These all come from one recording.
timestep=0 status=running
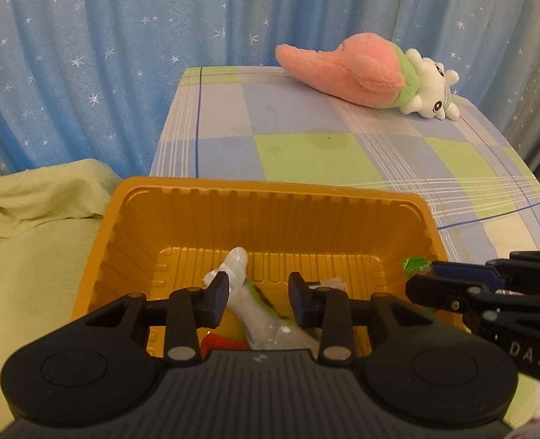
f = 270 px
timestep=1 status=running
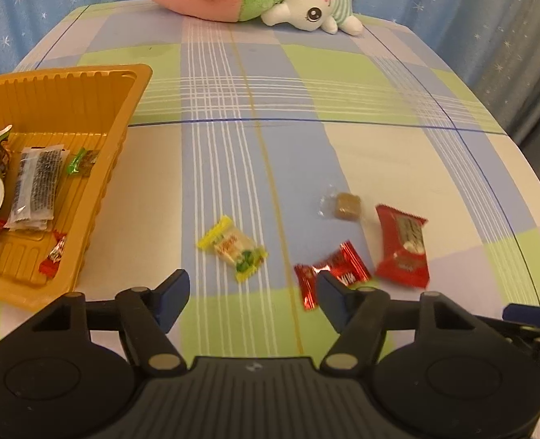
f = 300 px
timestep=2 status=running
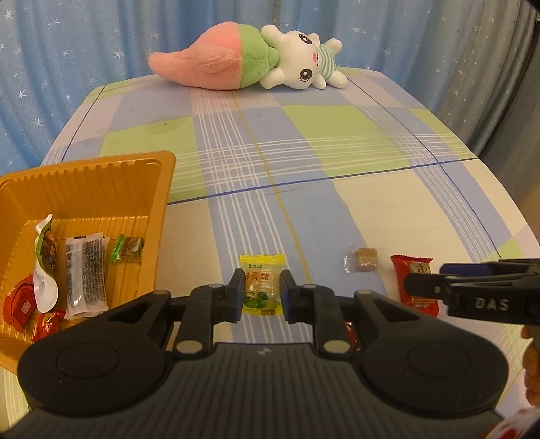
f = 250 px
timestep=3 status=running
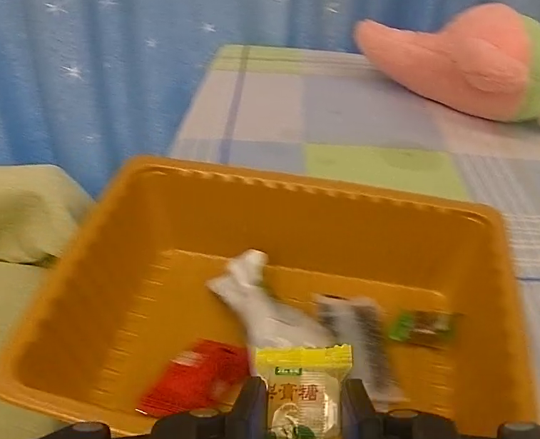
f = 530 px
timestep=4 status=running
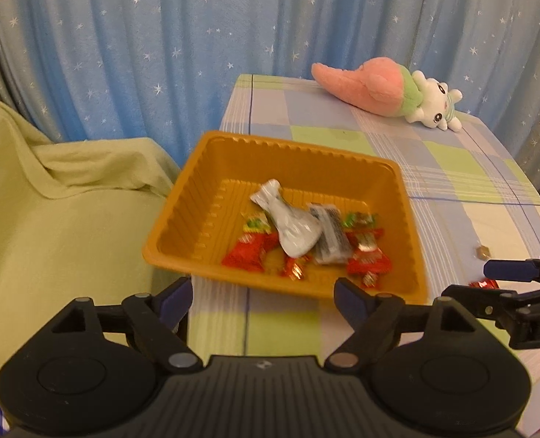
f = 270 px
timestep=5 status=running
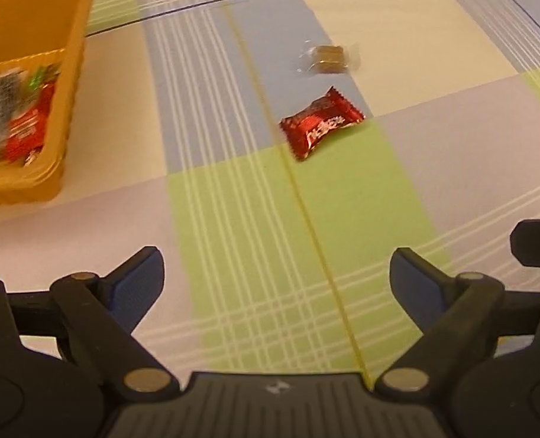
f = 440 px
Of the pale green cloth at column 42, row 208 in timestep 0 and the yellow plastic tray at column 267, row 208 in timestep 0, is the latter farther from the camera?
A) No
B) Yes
A

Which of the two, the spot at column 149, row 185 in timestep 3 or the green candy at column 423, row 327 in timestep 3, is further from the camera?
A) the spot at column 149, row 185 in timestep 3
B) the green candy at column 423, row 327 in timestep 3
A

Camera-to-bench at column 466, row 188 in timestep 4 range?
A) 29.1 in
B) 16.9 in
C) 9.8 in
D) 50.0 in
B

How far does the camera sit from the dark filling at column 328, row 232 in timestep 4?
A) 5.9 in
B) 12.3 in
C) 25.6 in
B

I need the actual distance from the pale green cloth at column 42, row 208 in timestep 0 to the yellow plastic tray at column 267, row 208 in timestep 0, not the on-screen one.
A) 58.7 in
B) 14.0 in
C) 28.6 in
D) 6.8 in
C

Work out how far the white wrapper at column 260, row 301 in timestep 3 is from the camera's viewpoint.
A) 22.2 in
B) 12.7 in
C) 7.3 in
B

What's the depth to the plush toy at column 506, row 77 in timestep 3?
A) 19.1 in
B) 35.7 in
A

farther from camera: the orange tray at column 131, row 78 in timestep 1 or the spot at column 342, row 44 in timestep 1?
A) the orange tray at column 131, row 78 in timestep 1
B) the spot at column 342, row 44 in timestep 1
B

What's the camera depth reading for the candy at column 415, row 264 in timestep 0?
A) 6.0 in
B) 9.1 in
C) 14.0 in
A

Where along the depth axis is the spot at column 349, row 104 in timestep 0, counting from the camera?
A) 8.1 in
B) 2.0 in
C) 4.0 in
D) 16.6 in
D

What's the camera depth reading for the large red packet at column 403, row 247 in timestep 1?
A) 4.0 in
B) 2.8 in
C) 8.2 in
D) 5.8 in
C

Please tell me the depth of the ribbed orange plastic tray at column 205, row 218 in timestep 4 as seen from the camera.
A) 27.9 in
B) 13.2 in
B

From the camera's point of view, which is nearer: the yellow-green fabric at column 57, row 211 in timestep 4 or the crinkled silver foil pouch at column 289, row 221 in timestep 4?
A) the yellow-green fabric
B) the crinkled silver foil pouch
B

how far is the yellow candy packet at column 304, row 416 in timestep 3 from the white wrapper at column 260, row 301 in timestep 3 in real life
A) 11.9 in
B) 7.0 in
B

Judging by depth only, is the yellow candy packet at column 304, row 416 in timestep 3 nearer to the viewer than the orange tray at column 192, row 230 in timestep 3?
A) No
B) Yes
B

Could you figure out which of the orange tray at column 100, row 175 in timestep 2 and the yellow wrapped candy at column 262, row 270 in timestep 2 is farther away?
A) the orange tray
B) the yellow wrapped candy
A

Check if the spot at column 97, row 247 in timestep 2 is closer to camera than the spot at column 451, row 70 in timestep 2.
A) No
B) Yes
B

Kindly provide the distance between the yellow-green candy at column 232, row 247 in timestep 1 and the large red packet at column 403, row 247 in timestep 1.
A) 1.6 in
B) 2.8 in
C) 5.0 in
C

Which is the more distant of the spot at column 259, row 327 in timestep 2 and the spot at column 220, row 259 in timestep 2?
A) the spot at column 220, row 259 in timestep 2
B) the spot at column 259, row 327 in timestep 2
A

